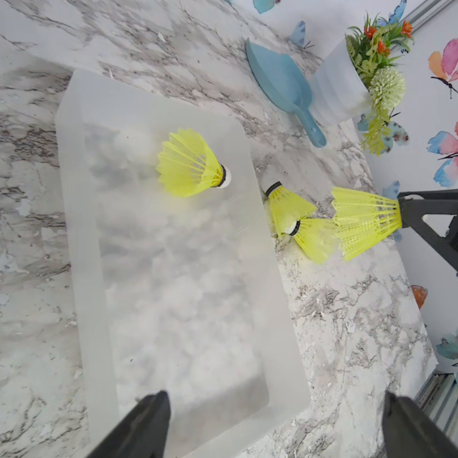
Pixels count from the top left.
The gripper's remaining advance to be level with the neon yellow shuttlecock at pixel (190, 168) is 9.3 inches.
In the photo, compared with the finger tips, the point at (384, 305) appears higher.
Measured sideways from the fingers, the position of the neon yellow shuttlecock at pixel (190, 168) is 3.2 inches to the left.
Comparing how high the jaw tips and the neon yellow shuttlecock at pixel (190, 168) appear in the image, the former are lower.
